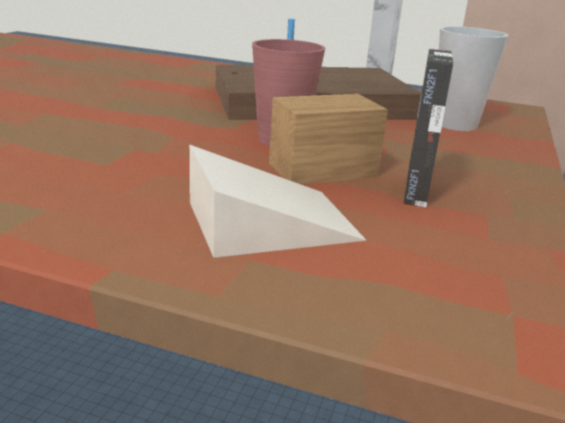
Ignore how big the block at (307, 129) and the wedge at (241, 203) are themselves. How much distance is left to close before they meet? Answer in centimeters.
1.7 centimetres.
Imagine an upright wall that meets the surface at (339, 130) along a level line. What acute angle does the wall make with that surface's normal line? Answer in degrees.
90 deg.
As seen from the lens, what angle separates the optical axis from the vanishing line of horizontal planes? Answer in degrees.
26 deg.
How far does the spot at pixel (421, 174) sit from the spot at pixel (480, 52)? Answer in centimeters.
22.5 centimetres.
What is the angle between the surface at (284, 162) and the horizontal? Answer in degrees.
90 deg.
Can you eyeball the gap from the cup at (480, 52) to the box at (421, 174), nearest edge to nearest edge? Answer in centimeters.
15.9 centimetres.
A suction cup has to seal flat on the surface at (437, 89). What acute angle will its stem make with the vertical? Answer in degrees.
90 deg.
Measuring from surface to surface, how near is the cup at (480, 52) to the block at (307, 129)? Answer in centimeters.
15.3 centimetres.
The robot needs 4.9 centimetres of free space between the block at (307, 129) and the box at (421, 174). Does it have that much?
No.
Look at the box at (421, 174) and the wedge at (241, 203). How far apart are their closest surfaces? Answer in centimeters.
5.4 centimetres.
